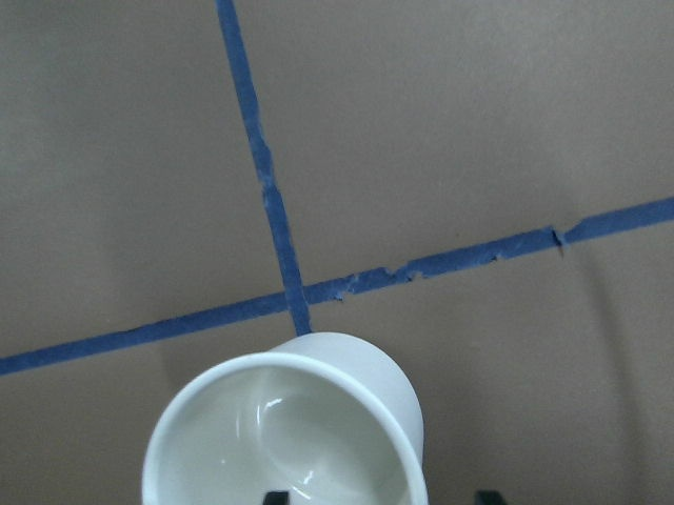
Comparing the spot at (523, 383) with the spot at (120, 143), the nearer to the camera is the spot at (523, 383).
The distance from the spot at (523, 383) to the spot at (51, 341) is 25cm.
The distance of the spot at (120, 143) from the spot at (243, 52) is about 8cm.
Measured in 3D, the distance from the spot at (473, 152) to the spot at (19, 186) is 25cm.
Of the spot at (51, 341) and the spot at (640, 177), the one sitting further away is the spot at (51, 341).
From the lens, the spot at (19, 186) is about 28cm away.
